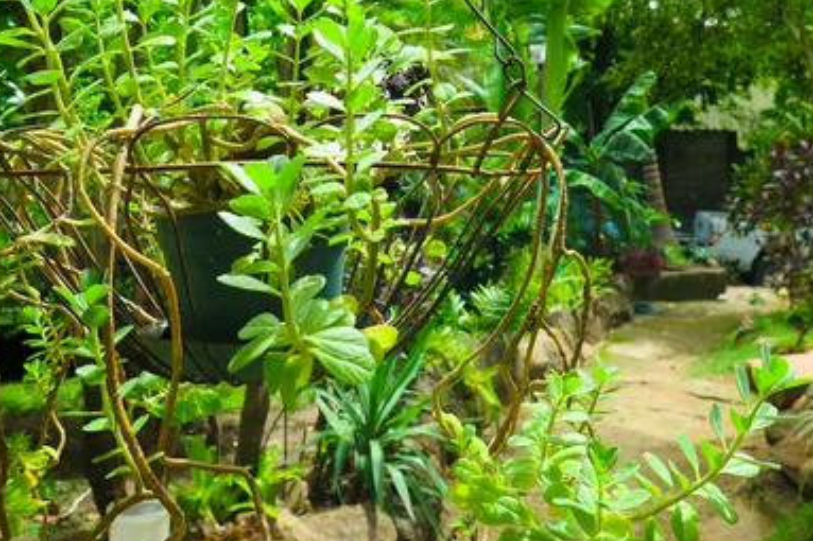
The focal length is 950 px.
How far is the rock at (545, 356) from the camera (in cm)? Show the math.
Edges: (514, 356), (569, 355)
True size ≈ 33.1 cm
Size in the image = √((569 - 514)² + (356 - 355)²) = 55 px
Depth = focal length · true size / size in the image = 950 · 33.1 / 55 = 571.7 cm
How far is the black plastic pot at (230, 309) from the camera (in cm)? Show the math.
Edges: (160, 247), (345, 249)
True size ≈ 15.5 cm
Size in the image = √((345 - 160)² + (249 - 247)²) = 185 px
Depth = focal length · true size / size in the image = 950 · 15.5 / 185 = 79.6 cm
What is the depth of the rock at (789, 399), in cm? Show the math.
Edges: (769, 401), (810, 385)
True size ≈ 22.4 cm
Size in the image = √((810 - 769)² + (401 - 385)²) = 44 px
Depth = focal length · true size / size in the image = 950 · 22.4 / 44 = 483.6 cm
